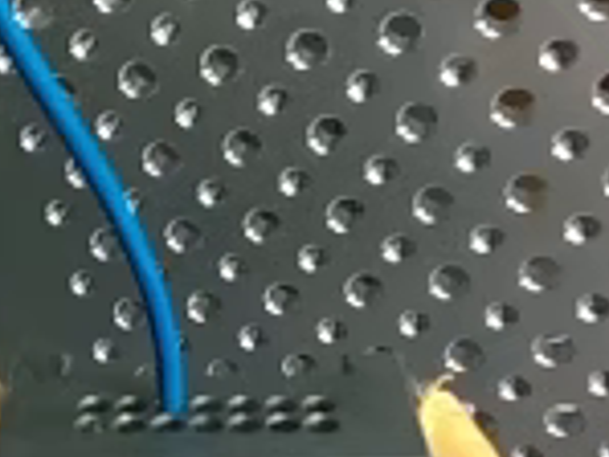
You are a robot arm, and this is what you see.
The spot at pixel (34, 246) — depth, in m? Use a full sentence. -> The range from the camera to the spot at pixel (34, 246) is 0.302 metres.
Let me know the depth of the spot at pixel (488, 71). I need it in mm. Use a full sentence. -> The z-distance from the camera to the spot at pixel (488, 71) is 263 millimetres.
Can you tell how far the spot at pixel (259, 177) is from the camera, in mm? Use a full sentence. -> The spot at pixel (259, 177) appears at a camera distance of 282 millimetres.
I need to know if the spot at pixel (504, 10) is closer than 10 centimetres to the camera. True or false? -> False.
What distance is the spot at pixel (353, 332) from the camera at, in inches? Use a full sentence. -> Along the camera's viewing axis, the spot at pixel (353, 332) is 11.7 inches out.
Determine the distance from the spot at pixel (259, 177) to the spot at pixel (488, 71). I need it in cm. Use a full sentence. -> The real-world distance between the spot at pixel (259, 177) and the spot at pixel (488, 71) is approximately 5.6 centimetres.
